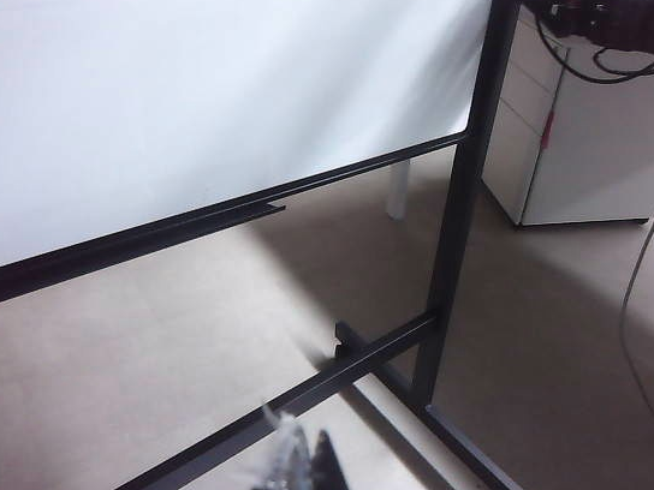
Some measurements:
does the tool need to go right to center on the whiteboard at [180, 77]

No.

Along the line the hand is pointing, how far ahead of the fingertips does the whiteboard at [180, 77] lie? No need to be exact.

39 centimeters.

